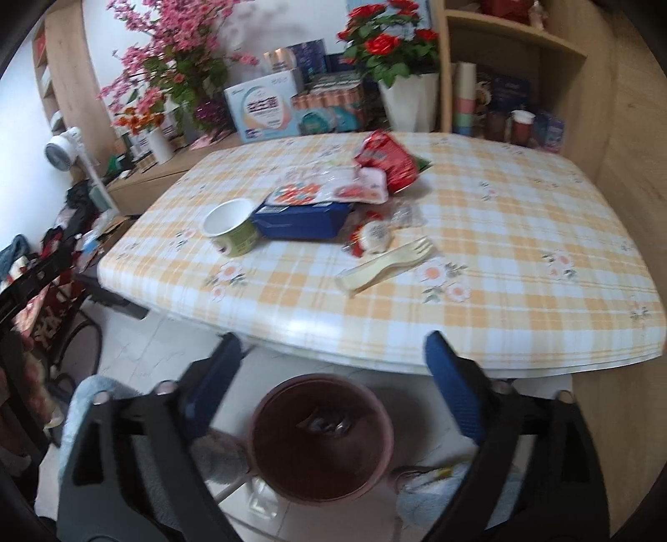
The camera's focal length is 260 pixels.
Prompt: Depth of the pale plastic fork at 388,267 from the viewer in centimetres?
Response: Roughly 29.0 centimeters.

Prompt: Compute the depth of the crushed can at 329,423 in camera coordinates. I need it in centimetres.
Response: Roughly 55.5 centimeters.

Prompt: Checking: how far is the surface at 404,255 from my camera right now in centimetres?
Response: Roughly 29.7 centimeters.

Prompt: Tell me how far it is between the pale plastic fork at 388,267 and the surface at 373,286. I need it in centimetres.
Response: Roughly 2.8 centimeters.

Prompt: Would you say the surface at 246,375 or the surface at 449,297 is farther from the camera?
Response: The surface at 246,375.

Prompt: Which of these two is further from the camera: the surface at 249,381, the surface at 299,321?
Response: The surface at 249,381.

Prompt: Pick the farther one: the surface at 373,286 or the surface at 238,186.
Response: The surface at 238,186.

Prompt: Estimate the distance that separates the crushed can at 329,423 and the surface at 404,255. I need it in centimetres.
Response: Roughly 48.8 centimeters.

